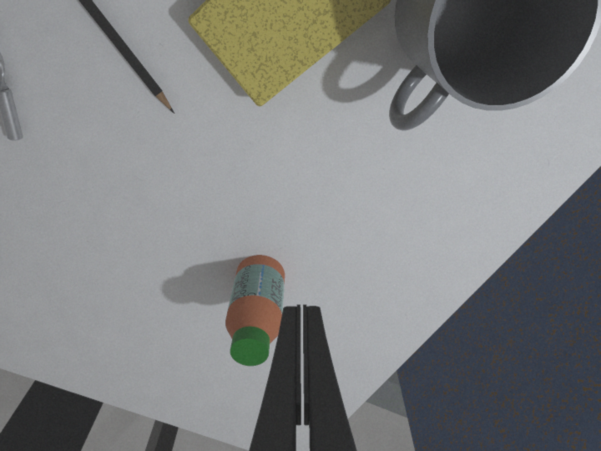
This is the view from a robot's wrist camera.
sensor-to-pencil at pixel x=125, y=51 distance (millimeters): 304
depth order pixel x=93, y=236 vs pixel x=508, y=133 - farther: pixel x=93, y=236
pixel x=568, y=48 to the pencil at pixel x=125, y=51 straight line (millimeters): 280
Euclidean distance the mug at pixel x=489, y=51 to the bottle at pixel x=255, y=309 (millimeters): 258
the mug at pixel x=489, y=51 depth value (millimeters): 305
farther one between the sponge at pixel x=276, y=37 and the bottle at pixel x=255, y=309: bottle
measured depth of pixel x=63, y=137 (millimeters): 345
